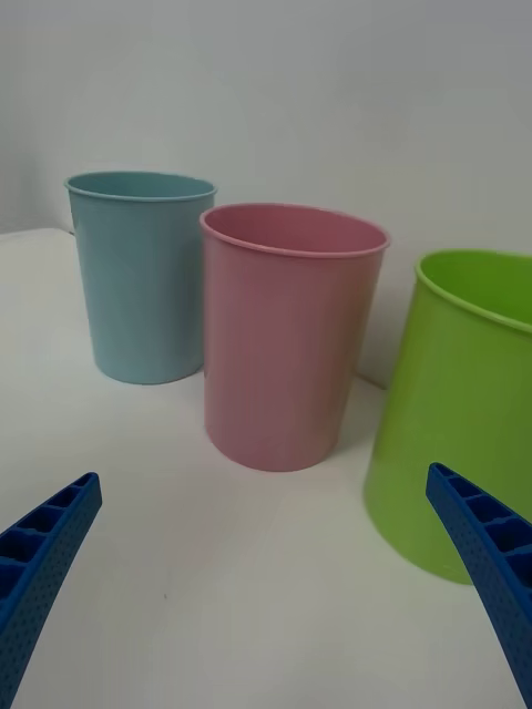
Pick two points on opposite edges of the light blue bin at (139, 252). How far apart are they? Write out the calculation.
Physical span ≈ 26.4 cm
Opposite edges: (125, 381), (141, 172)
Span in the image = √((141 - 125)² + (381 - 172)²) = 210 px
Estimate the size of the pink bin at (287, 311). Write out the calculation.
Physical span ≈ 26.6 cm
Opposite edges: (294, 205), (294, 469)
Span in the image = 469 - 205 = 264 px
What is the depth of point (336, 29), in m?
0.464
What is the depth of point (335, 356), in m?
0.371
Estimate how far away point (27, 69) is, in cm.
91.4
